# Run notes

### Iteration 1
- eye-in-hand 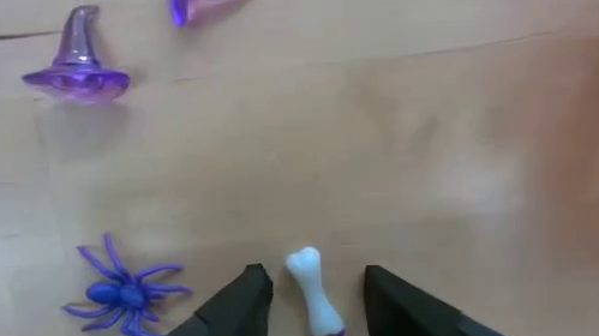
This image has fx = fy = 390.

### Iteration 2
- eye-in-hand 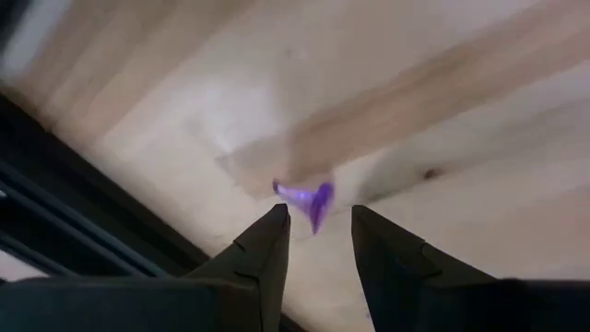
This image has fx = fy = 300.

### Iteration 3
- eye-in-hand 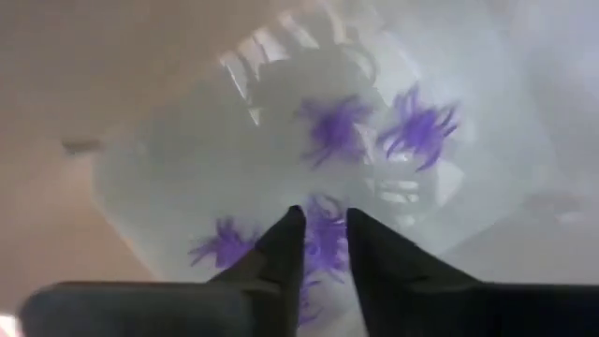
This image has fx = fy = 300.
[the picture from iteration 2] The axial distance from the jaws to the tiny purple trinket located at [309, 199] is 0.6 centimeters.
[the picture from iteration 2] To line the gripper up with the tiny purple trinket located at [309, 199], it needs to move 0.5 centimeters left.
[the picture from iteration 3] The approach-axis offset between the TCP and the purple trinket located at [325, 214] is 2.6 centimeters.
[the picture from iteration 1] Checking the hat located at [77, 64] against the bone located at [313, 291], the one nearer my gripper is the bone.
